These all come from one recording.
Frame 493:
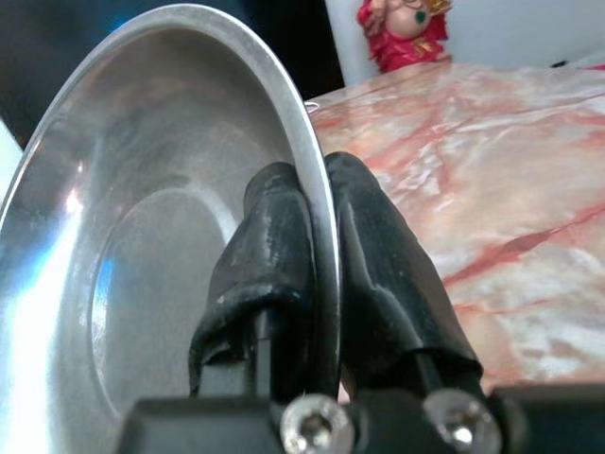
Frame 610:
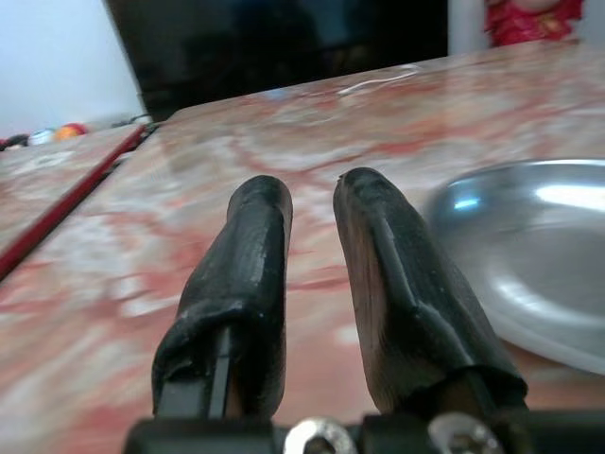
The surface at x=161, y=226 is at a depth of 39.9 cm.
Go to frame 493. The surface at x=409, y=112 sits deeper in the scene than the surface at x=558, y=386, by 55.0 cm.
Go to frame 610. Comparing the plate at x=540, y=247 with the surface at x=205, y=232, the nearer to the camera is the plate at x=540, y=247.
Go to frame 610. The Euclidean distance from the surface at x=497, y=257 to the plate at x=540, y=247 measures 2.9 cm.
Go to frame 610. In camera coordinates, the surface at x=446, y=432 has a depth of 6.2 cm.
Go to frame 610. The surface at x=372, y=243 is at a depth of 6.9 cm.
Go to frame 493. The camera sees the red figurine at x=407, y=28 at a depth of 99.7 cm.
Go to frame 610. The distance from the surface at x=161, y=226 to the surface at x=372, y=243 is 36.7 cm.
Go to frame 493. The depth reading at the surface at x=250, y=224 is 6.8 cm.
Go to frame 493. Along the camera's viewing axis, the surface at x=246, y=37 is 9.4 cm out.
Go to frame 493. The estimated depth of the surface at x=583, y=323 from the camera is 21.0 cm.
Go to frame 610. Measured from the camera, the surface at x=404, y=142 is 48.1 cm away.
